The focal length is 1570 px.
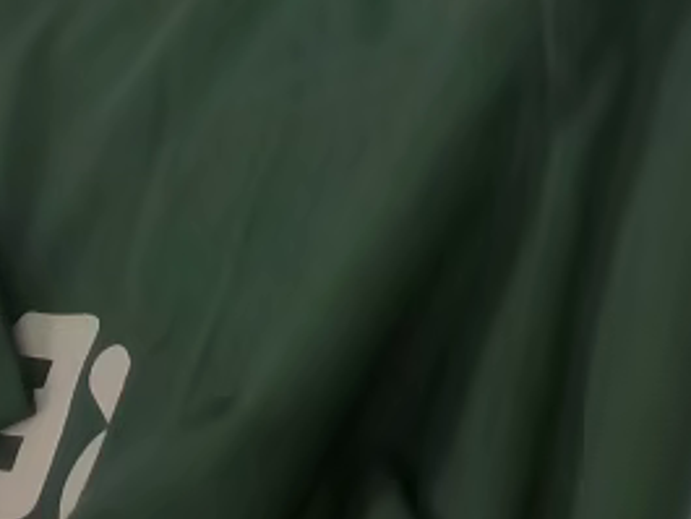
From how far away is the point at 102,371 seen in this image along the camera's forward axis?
35.5 centimetres

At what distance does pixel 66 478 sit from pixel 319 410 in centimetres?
9.0

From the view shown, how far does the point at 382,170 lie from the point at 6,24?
0.191 meters

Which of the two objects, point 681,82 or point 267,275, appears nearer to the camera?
point 681,82

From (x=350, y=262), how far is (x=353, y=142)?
3.9cm

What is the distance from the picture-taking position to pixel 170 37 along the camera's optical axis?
405 millimetres

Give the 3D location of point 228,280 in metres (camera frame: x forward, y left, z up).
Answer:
(0.340, 0.025, -0.005)

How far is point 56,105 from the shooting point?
16.72 inches

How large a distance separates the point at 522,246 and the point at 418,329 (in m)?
0.024

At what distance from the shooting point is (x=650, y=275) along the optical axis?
0.266 metres

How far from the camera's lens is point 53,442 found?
35.4 cm

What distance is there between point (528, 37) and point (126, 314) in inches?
4.45

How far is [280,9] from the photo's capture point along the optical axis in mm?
379

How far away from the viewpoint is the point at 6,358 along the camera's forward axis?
37.4cm

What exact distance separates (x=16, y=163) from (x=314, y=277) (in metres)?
0.136

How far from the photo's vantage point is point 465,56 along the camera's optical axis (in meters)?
0.318

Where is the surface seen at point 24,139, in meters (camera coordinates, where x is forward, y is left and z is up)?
(0.426, 0.087, 0.033)

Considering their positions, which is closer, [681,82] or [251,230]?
[681,82]

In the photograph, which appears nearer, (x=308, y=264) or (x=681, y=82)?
(x=681, y=82)

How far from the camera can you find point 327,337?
0.950ft

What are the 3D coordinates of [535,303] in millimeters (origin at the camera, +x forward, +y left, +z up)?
(278, -33, -8)
